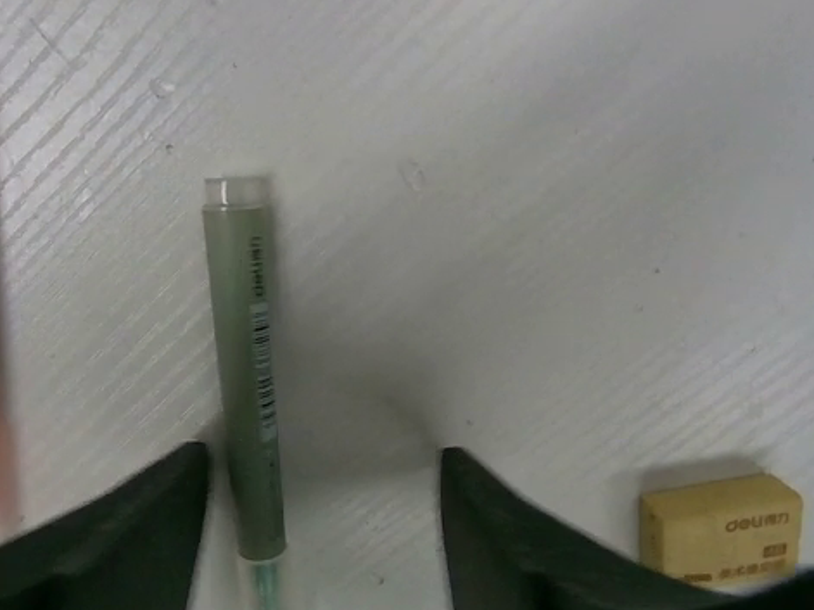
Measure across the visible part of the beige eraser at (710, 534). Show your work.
Physical size ≈ 3.5 cm
Edge pixels: (641, 545), (800, 521)
Size in the image = √((800 - 641)² + (545 - 521)²) = 161 px
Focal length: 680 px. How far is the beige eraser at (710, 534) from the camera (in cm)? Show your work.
Distance from the camera = focal length × physical size / size in the image = 680 × 3.5 / 161 = 14.8 cm
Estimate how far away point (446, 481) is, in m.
0.14
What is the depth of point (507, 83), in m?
0.13
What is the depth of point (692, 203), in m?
0.14
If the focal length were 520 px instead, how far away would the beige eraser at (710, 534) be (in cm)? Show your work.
Distance from the camera = focal length × physical size / size in the image = 520 × 3.5 / 161 = 11.3 cm
